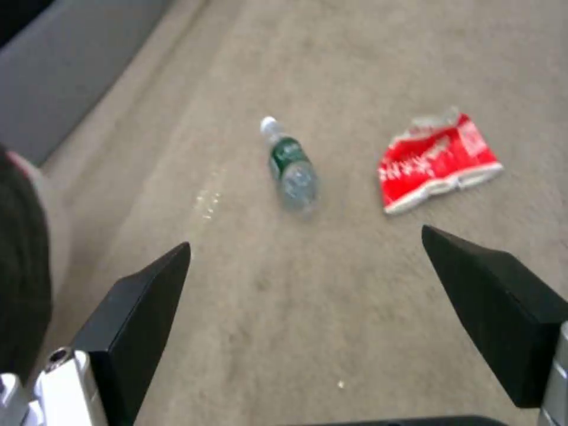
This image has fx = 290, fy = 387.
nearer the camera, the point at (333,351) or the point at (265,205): the point at (333,351)
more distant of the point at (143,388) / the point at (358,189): the point at (358,189)
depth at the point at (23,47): 65 centimeters
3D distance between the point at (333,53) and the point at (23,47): 69 centimeters
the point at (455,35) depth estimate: 57 centimeters
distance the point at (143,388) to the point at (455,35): 68 centimeters
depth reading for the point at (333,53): 64 centimeters
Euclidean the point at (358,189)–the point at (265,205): 15 centimeters
